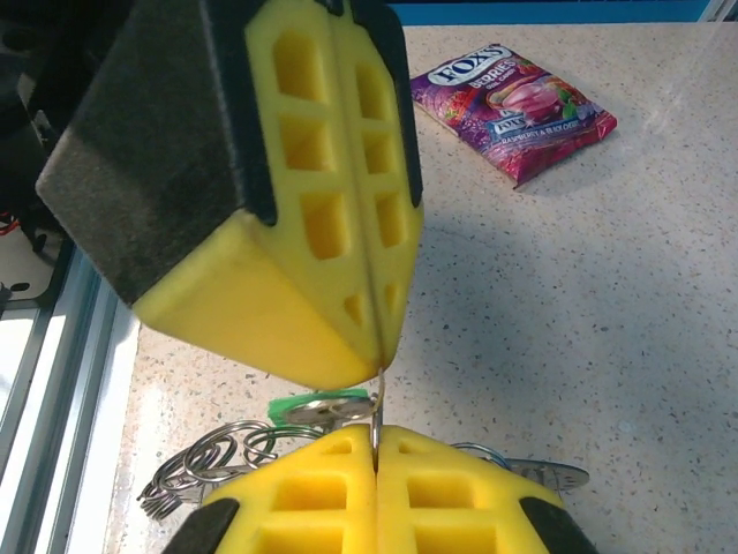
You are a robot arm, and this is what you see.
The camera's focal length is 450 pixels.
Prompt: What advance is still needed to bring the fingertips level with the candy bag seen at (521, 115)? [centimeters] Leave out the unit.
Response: 32.4

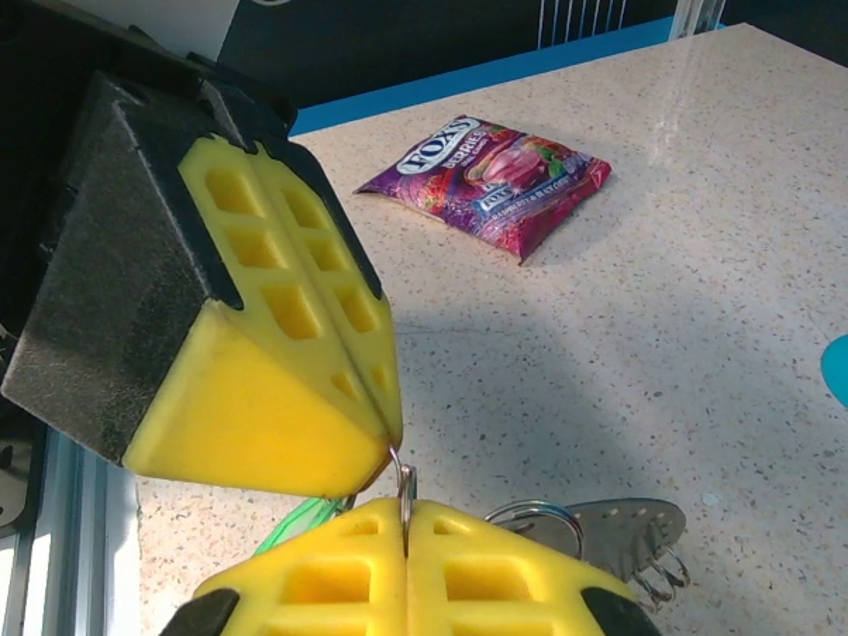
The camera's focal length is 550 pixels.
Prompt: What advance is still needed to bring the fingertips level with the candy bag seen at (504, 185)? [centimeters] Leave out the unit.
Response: 34.9

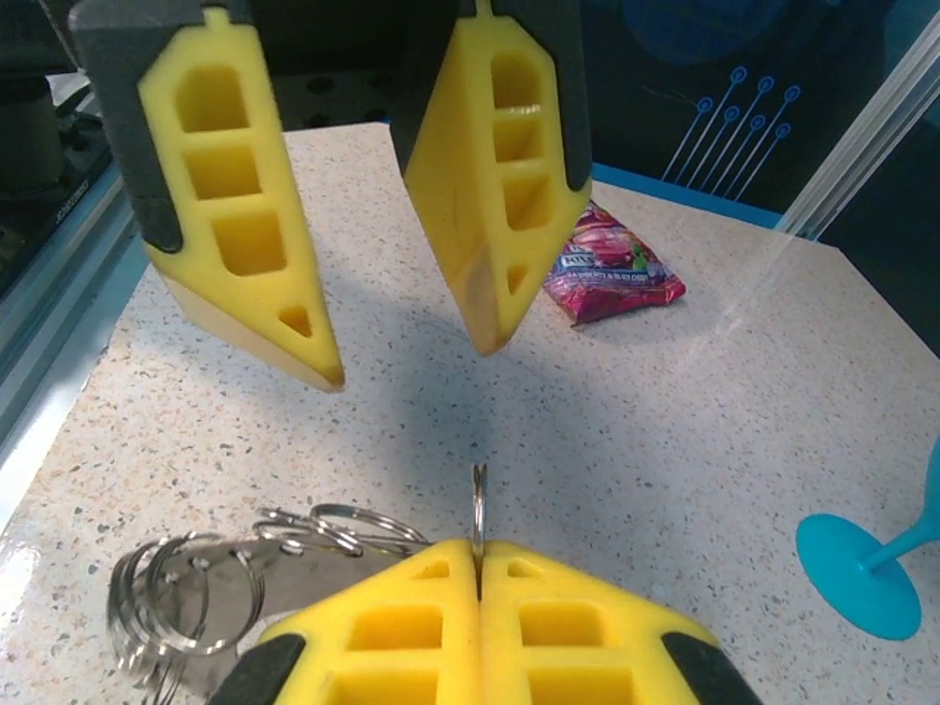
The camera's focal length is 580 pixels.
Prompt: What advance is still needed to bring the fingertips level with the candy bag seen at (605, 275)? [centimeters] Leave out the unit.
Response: 34.4

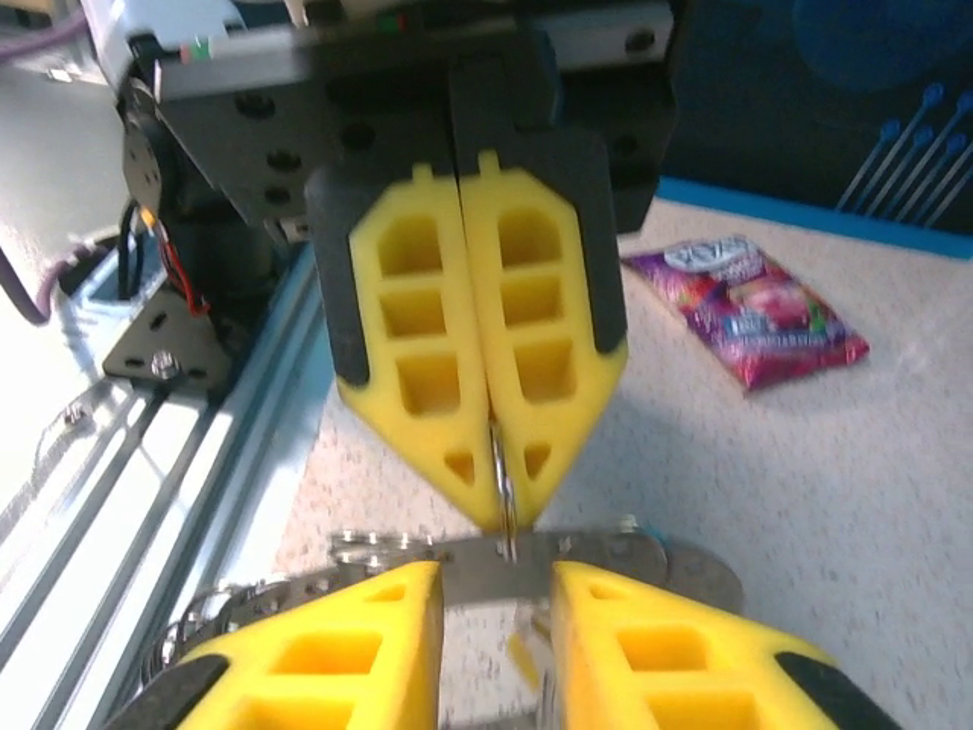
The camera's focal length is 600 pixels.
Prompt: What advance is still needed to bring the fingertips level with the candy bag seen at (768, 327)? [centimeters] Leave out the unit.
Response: 33.0

